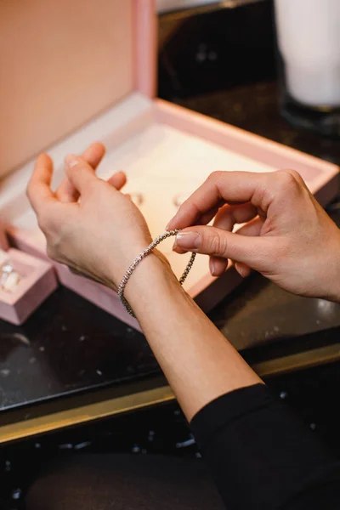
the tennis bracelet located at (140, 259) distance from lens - 65.9 cm
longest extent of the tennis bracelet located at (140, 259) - 6.8 cm
